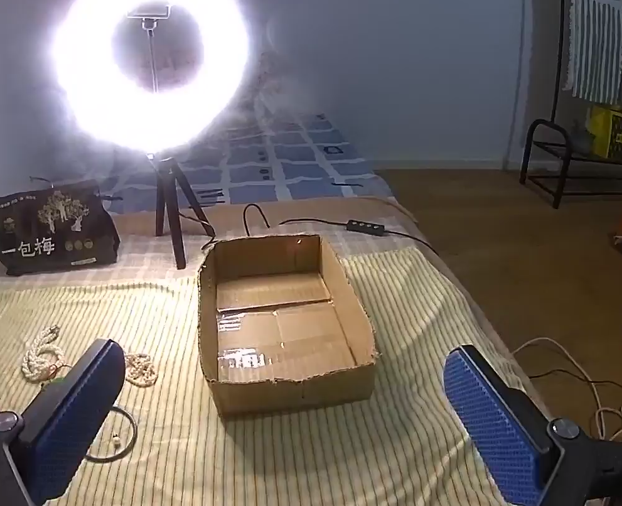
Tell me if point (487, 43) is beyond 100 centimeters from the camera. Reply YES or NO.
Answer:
YES
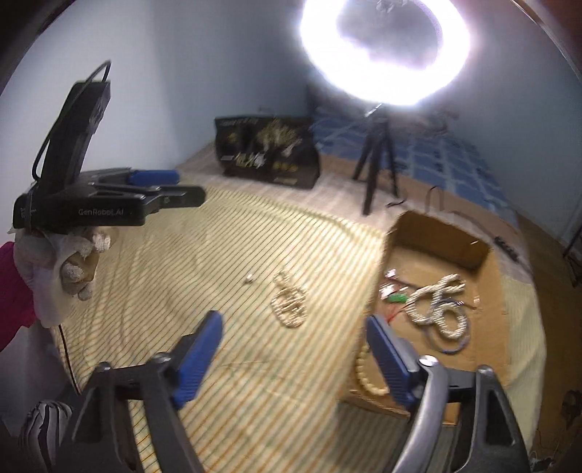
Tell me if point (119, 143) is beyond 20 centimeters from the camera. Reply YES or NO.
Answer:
YES
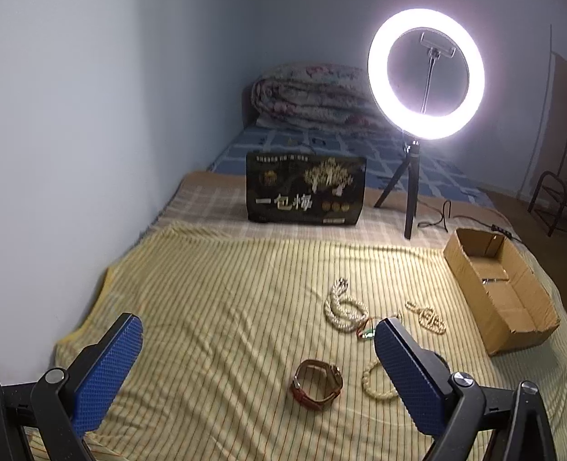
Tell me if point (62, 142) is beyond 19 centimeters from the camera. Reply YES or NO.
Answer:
YES
